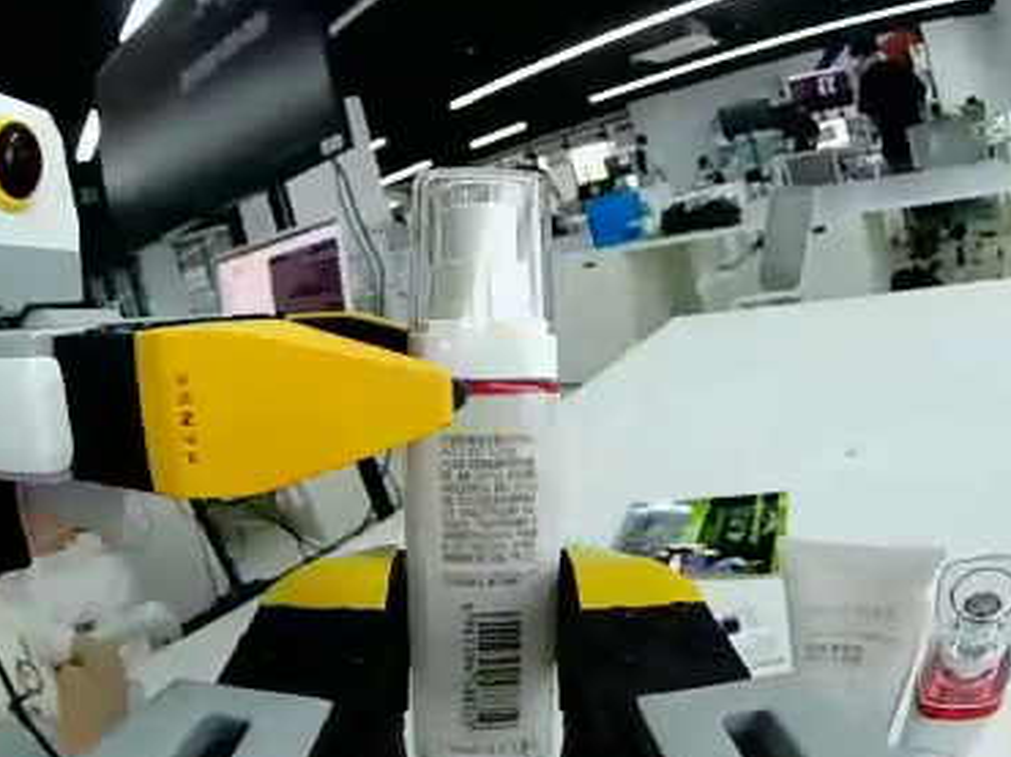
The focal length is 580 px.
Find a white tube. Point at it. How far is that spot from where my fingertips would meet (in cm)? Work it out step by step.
Where the fingertips would meet: pixel (533, 534), depth ≈ 12.8 cm
White tube: pixel (479, 498), depth ≈ 9.6 cm
Ahead = object depth - fingertip depth = 9.6 - 12.8 = -3.2 cm
Right of the fingertips ≈ -1.2 cm
Down from the fingertips ≈ -2.1 cm
Distance = √(ahead² + right² + down²) = √((-3.2)² + (-1.2)² + (-2.1)²) = 4.0 cm
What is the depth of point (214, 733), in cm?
5.0
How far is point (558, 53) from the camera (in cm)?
474.4
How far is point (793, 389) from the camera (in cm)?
68.4
